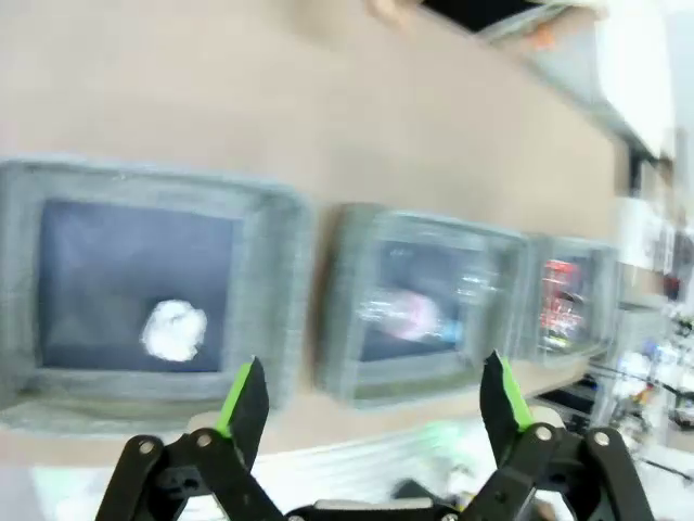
What is the true 3D distance from point (296, 248) to the wad at (174, 330)? Round it. Roughly 6 inches in a straight line.
Which one is more in the foreground, point (675, 178) or point (311, 246)? That's point (311, 246).
Which one is farther, camera-wise: point (264, 330) or point (296, 248)? Point (264, 330), it's more distant.
Guess how far the wad at (174, 330) is from the lens. Round it. The depth is 14 inches.
